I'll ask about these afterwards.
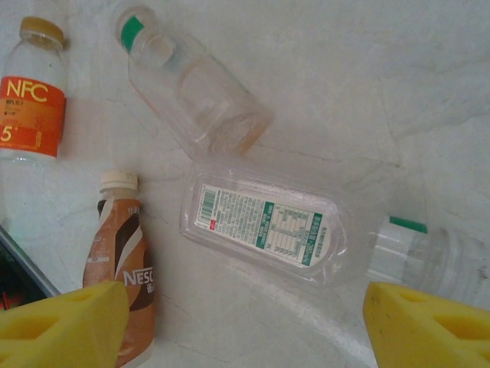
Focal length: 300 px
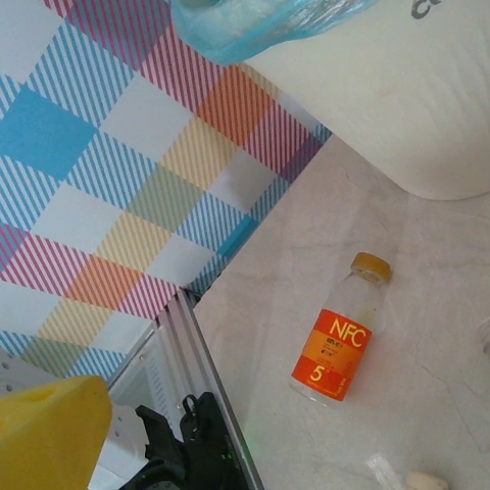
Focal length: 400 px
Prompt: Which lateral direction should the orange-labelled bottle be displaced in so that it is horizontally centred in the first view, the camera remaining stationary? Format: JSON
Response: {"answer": "right"}

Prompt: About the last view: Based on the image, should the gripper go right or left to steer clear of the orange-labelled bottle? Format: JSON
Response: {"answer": "left"}

